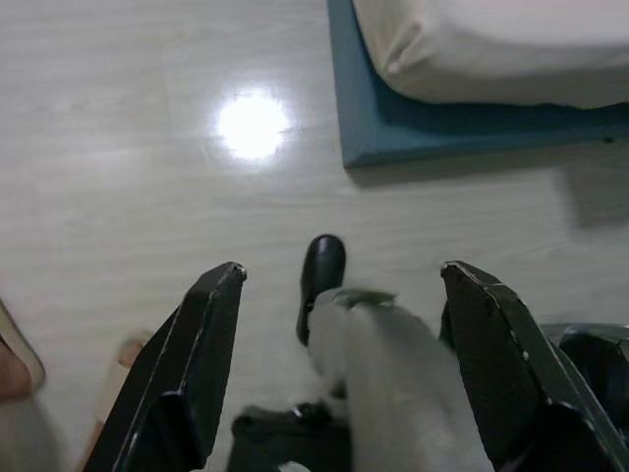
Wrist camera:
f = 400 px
Question: How far off is the spot at [85, 118] from whoever took this picture? Reply in plain English.
Answer: It's 647 mm away.

Question: When you look at this photo, can you tell me which of the two, the spot at [599, 347] or the spot at [262, 360], is positioned farther away from the camera that took it? Reply in plain English.
Answer: I think the spot at [262, 360].

Question: Compute the norm of the vector from the spot at [599, 347] to the spot at [85, 118]. Reply in plain English.
Answer: roughly 755 mm

Question: Compute the depth of the spot at [525, 258] in camera coordinates. Reply in plain English.
Answer: 696 mm or so.

Question: Nearer to camera: the spot at [142, 245], or the spot at [190, 422]? Reply in plain English.
Answer: It's the spot at [190, 422].

Question: Give me the range from the camera to the spot at [525, 426]. Reply in plain English.
Answer: It's about 70 mm away.

